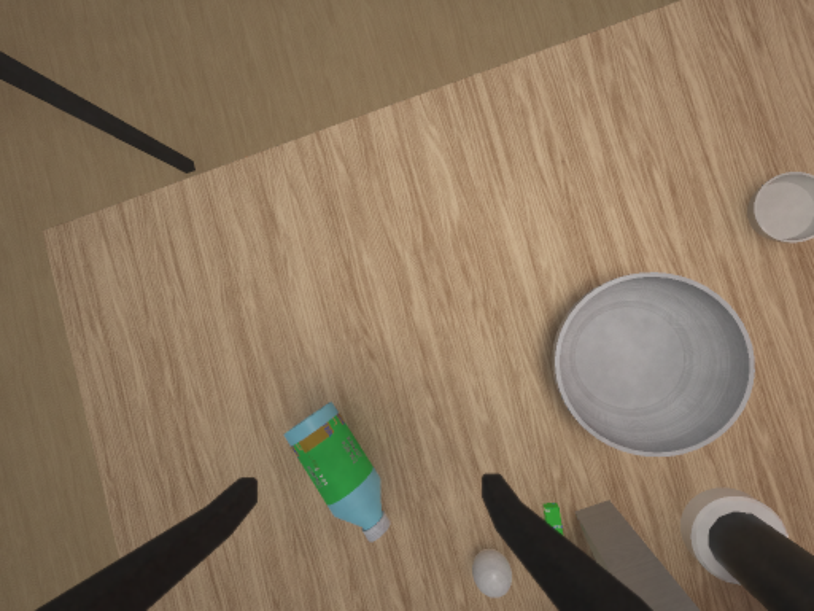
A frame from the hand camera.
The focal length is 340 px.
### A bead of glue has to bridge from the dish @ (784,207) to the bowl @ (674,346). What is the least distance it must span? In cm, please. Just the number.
10

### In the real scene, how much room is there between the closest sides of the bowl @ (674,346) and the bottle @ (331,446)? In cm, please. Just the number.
22

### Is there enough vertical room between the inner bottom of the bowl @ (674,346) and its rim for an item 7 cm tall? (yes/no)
No.

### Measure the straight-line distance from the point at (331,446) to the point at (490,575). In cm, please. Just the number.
21

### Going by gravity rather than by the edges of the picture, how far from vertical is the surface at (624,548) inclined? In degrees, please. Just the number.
0

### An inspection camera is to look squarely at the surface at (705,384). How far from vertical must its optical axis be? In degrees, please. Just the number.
43

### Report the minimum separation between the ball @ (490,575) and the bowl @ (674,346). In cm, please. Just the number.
17

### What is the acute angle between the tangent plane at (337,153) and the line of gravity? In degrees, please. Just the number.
90

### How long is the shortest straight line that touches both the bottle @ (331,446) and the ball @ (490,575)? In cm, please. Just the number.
10

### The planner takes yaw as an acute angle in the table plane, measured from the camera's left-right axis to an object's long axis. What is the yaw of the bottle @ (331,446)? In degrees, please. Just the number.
56

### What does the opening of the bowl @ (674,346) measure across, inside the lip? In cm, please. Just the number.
17

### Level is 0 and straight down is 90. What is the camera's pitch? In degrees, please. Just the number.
83

